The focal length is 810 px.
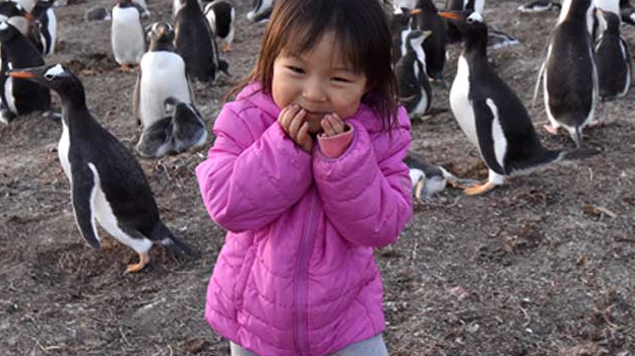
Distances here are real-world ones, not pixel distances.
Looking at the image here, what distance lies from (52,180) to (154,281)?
6.93ft

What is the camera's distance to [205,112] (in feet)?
27.1

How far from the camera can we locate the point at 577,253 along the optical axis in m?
4.45

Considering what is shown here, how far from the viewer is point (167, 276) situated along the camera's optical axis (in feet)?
14.7

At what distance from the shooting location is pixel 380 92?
1920mm

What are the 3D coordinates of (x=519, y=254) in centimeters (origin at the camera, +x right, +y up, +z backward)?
(114, -43, -453)

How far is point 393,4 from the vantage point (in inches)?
559

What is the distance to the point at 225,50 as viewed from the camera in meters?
11.6

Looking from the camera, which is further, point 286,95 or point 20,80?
point 20,80

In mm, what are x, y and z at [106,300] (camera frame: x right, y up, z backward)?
(-1093, -634, -4239)

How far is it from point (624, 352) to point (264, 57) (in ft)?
8.08

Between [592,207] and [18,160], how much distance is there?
15.1 feet

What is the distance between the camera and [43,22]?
35.8 ft

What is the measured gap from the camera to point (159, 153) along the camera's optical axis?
6.56 metres

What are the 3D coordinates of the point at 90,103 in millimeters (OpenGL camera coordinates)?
(-2472, 814, -8843)

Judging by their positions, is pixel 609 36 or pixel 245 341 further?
pixel 609 36

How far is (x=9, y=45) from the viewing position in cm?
814

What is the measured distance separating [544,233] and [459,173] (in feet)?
3.80

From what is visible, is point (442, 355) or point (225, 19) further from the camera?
point (225, 19)

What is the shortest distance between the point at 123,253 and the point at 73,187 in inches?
20.6

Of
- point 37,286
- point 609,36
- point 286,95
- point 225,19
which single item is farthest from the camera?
point 225,19

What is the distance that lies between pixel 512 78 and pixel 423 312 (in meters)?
5.41

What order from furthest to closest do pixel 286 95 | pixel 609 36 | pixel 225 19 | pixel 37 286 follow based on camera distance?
pixel 225 19 > pixel 609 36 > pixel 37 286 > pixel 286 95
